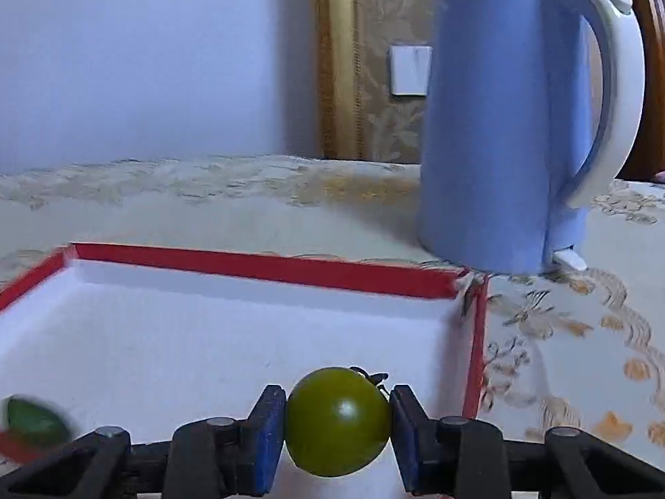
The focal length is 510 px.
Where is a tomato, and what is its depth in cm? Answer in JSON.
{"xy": [336, 413], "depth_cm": 12.5}
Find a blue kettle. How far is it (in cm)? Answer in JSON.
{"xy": [516, 161], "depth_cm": 33.8}
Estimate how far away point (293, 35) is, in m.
0.891
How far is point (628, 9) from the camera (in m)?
0.243
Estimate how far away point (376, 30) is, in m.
0.809
